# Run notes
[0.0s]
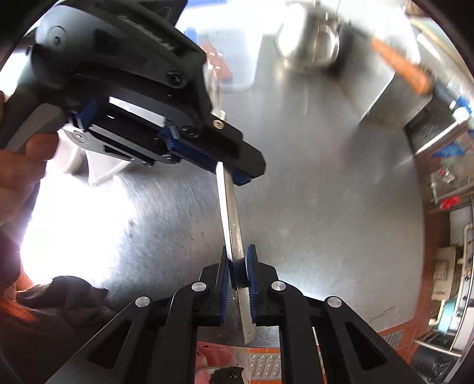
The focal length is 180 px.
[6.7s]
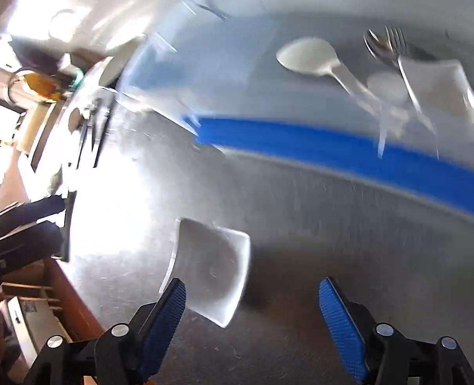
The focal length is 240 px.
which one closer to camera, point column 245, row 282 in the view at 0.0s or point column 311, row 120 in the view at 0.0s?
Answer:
That's point column 245, row 282 in the view at 0.0s.
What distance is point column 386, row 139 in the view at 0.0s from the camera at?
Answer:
18.7 centimeters or so.
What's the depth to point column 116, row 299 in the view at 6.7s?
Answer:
Approximately 27.8 centimeters.
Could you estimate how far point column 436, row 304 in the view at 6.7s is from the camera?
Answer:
It's roughly 12.5 centimeters from the lens.
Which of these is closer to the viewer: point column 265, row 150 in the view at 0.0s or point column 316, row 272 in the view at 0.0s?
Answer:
Point column 316, row 272 in the view at 0.0s, by the look of it.
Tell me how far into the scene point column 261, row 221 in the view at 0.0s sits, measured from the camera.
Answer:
Its depth is about 16.2 centimeters.
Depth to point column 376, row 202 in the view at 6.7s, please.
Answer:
Its depth is about 17.3 centimeters.
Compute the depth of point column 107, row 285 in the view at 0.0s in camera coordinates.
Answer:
Close to 15.2 centimeters.
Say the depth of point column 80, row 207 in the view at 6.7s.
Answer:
Point column 80, row 207 in the view at 6.7s sits about 38.1 centimeters away.
